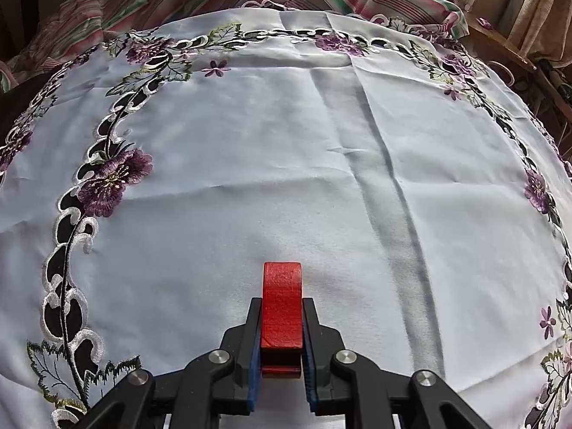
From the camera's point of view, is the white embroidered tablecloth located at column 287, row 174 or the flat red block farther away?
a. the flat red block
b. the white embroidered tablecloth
b.
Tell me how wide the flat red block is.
16 mm
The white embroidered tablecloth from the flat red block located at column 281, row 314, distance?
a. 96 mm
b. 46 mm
a.
